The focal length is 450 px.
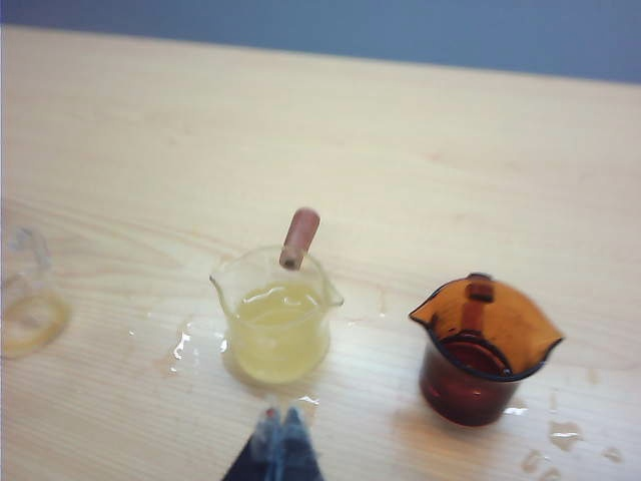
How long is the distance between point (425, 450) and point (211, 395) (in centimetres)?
12.1

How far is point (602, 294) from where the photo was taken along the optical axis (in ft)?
1.014

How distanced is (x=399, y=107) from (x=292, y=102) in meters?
0.117

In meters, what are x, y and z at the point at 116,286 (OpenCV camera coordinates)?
(-0.148, 0.033, 0.323)

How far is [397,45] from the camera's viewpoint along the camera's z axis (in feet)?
1.838

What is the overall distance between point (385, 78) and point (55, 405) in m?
0.461

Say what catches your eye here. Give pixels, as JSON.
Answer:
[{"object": "cup", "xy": [275, 325]}]

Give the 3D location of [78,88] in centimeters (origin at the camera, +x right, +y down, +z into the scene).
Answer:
(-29.3, -17.8, 54.1)

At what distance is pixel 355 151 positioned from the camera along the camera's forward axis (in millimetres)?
437

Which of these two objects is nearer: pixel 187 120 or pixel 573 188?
pixel 573 188

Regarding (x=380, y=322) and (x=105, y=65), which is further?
(x=105, y=65)

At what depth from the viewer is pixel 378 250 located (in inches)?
13.50

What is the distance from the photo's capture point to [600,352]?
0.277 m

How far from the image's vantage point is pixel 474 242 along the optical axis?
13.66 inches

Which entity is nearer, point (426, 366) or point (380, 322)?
point (426, 366)

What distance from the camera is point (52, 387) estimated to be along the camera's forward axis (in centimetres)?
26.8

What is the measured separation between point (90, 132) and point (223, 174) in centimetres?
16.8

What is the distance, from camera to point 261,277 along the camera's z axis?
318 millimetres
